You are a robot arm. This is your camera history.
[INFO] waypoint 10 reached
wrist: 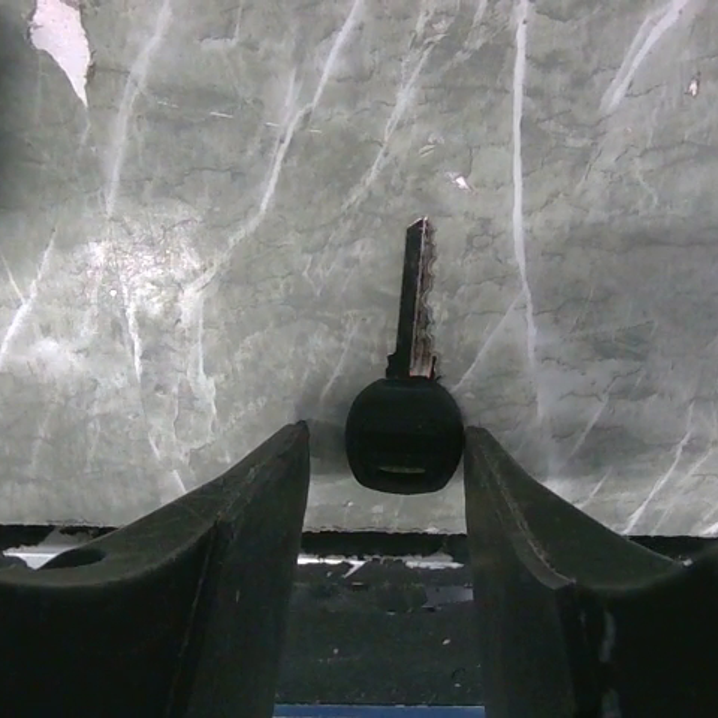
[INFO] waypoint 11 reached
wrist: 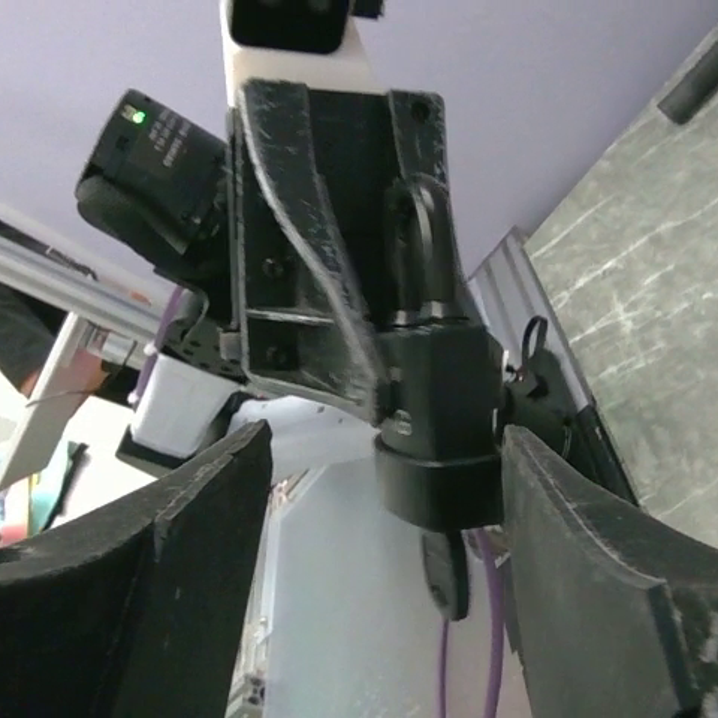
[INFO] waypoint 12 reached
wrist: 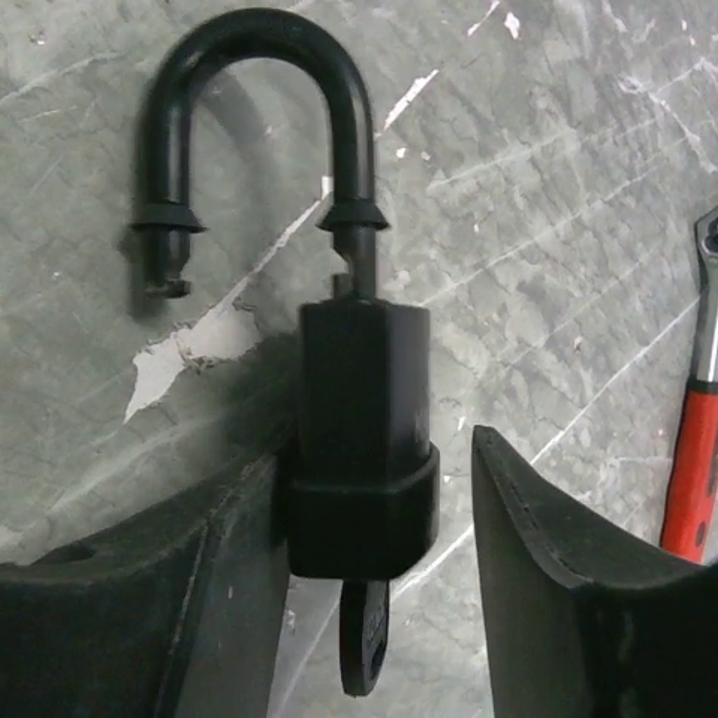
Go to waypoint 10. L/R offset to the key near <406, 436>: Right: 0.5 cm
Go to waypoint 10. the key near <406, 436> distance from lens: 14.7 cm
